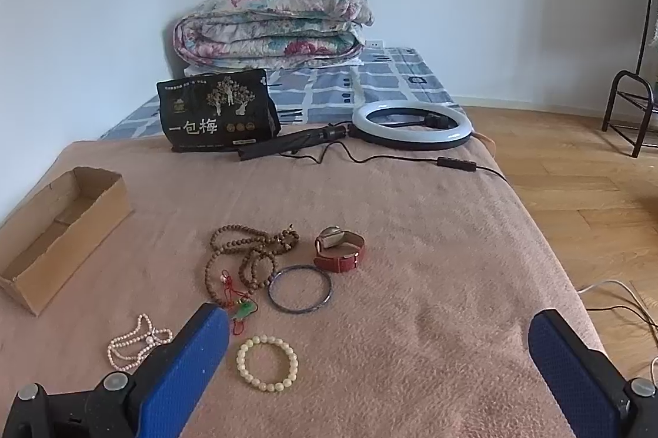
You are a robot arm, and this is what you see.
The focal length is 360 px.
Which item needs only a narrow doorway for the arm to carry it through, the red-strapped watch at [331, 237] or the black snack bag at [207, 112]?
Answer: the red-strapped watch
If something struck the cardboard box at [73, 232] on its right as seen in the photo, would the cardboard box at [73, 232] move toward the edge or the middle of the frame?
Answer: the edge
